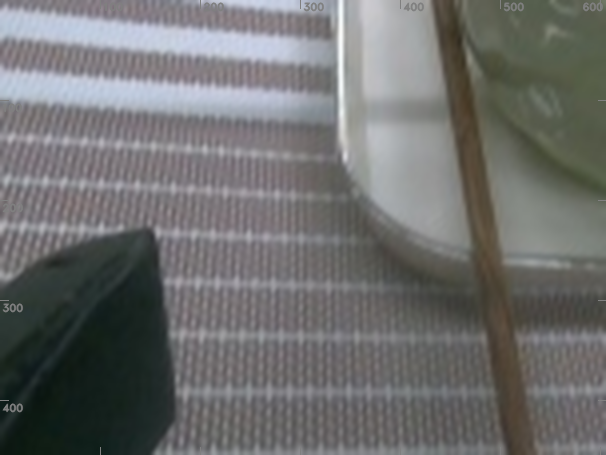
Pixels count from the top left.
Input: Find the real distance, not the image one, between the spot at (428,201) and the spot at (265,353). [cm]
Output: 5.3 cm
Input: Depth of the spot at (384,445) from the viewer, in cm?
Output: 16.5 cm
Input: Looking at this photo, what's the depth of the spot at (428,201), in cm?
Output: 20.0 cm
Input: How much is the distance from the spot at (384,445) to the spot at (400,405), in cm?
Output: 0.9 cm
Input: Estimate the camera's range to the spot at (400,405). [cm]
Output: 17.0 cm
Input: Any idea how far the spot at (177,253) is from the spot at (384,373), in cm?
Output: 5.2 cm
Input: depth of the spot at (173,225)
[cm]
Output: 19.6 cm
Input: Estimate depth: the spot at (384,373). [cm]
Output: 17.5 cm
